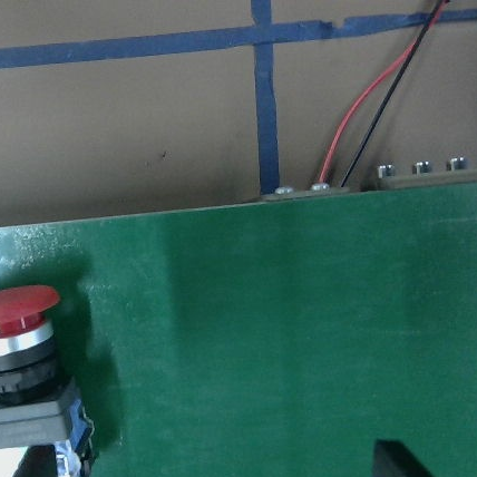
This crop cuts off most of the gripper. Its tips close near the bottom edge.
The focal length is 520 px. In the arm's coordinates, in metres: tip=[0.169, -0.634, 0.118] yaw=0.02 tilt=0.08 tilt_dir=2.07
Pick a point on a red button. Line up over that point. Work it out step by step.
Red button: pixel (7, 312)
Spot straight below the gripper: (208, 407)
Error right in the image ≈ -0.073 m
Error up in the image ≈ 0.042 m
Image right, in the arm's axes = (cos(yaw), sin(yaw)) = (cos(0.02), sin(0.02)) = (1.000, 0.020)
Image up, in the arm's axes = (-sin(yaw), cos(yaw)) = (-0.020, 1.000)
Move = error right * image right + error up * image up = -0.073 * (1.000, 0.020) + 0.042 * (-0.020, 1.000) = (-0.074, 0.041) m
Goal = tip + move = (0.169, -0.634) + (-0.074, 0.041) = (0.095, -0.593) m
Distance to move = sqrt((-0.074)^2 + 0.041^2) = 0.085 m
Already lined up (within 0.02 m)? 0.085 >= 0.02, so no
